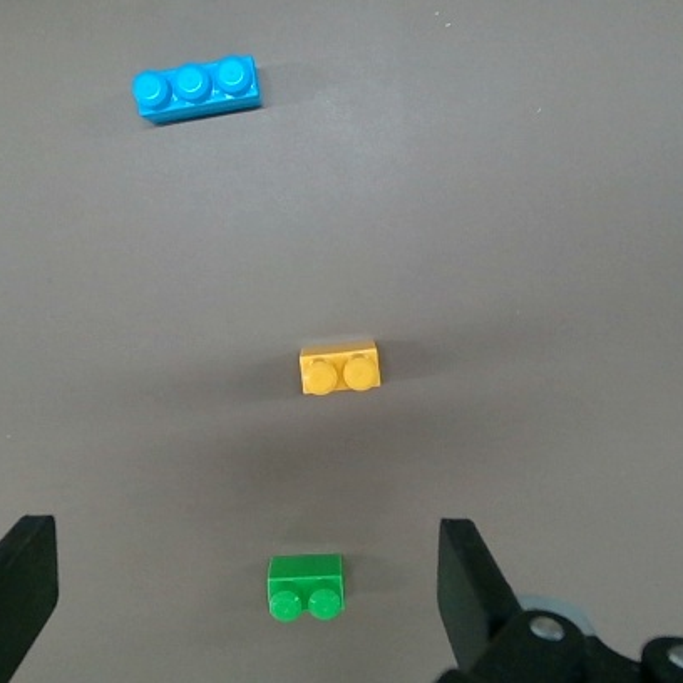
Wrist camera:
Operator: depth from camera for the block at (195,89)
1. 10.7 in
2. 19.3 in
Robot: 2
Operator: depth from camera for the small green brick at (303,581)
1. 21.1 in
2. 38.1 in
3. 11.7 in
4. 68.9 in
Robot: 1
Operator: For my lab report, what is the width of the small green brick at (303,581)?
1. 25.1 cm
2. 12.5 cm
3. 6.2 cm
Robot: 3
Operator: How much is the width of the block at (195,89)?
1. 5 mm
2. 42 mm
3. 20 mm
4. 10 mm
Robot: 2
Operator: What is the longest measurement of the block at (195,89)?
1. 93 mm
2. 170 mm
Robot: 1
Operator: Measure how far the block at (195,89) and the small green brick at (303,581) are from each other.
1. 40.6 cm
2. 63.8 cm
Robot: 1
